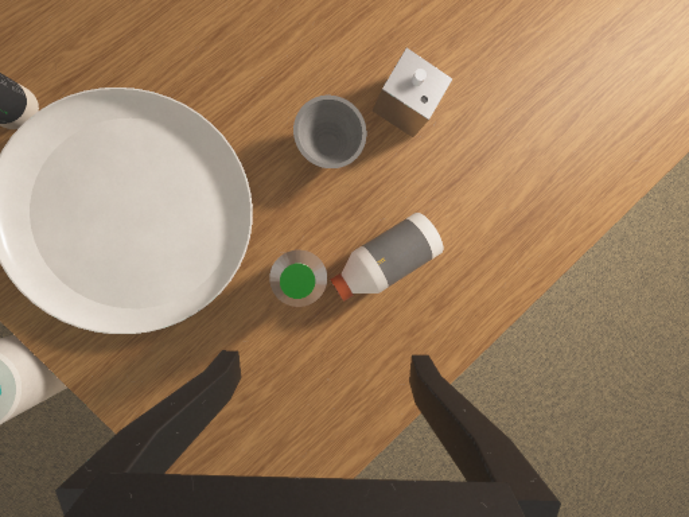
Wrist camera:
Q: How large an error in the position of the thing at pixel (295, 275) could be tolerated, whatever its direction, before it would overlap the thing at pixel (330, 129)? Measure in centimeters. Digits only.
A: 9.3
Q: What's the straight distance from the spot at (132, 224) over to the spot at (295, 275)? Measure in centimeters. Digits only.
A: 22.7
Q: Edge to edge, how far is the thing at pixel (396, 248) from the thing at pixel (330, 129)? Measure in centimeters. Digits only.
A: 8.6
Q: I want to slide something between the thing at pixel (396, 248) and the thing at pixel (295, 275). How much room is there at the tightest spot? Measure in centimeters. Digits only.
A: 0.7
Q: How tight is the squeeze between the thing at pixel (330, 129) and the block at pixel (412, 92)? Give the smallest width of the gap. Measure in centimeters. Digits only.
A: 3.2
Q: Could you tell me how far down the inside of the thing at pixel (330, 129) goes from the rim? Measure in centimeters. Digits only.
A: 4.1
